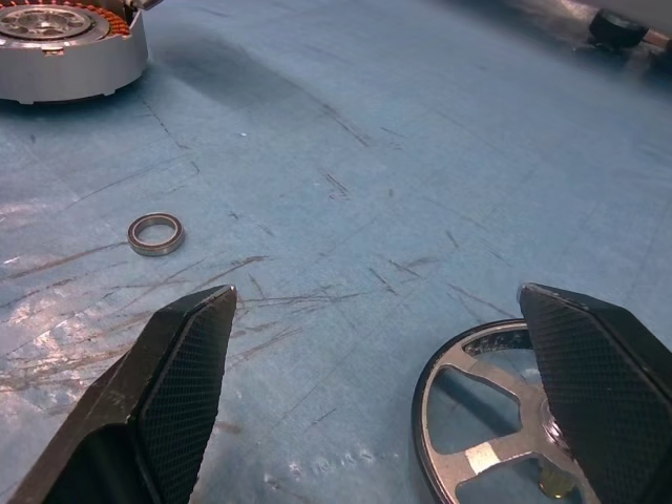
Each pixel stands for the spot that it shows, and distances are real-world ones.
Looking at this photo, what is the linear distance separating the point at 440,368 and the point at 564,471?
40 mm

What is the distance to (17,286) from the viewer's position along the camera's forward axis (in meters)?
0.142

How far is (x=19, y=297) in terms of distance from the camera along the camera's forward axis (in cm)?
14.0

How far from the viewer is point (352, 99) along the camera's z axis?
264 mm

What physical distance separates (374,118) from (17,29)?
18.8 cm

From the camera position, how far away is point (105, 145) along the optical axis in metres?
0.201

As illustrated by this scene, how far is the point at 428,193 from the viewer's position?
0.688 feet

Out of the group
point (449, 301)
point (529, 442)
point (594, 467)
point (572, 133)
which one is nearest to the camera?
point (594, 467)

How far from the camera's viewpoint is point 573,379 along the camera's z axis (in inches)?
3.15

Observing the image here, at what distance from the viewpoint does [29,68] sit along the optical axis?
0.191 m

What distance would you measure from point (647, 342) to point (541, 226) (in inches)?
5.86

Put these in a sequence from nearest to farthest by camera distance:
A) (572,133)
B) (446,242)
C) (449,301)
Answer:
(449,301) → (446,242) → (572,133)

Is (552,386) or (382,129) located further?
(382,129)

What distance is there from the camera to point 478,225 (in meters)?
0.199

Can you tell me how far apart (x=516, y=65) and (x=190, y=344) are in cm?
36.6

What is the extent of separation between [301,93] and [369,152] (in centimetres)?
6.9

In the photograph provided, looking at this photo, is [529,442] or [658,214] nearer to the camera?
[529,442]

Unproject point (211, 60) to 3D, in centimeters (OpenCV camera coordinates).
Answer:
(-7.9, -13.0, 27.3)

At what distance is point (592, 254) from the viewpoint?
0.645 feet

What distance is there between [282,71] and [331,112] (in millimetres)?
56

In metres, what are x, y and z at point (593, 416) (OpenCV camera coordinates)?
(0.047, 0.029, 0.074)

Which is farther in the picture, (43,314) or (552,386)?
(43,314)

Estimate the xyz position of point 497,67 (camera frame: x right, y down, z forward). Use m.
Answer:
(0.135, -0.152, 0.332)
